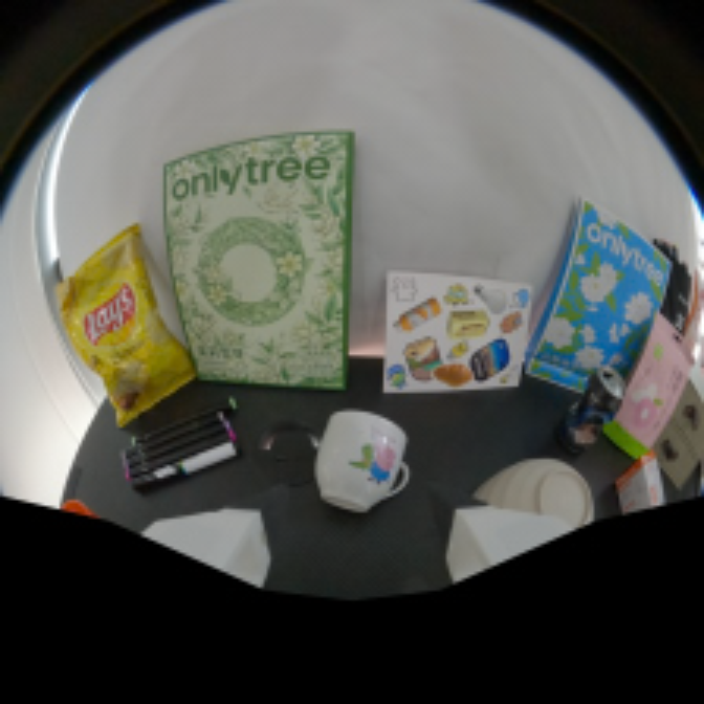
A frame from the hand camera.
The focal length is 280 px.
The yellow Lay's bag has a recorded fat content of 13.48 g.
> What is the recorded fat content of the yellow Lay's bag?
13.48 g
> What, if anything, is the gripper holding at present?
Nothing
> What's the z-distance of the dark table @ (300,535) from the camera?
approximately 19.9 cm
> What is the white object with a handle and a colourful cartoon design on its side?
A mug
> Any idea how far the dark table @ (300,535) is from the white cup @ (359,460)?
approximately 9.6 cm
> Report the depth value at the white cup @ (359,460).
approximately 19.2 cm
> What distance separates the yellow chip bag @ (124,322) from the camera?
approximately 24.1 cm
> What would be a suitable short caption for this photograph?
Assorted household items on a dark table
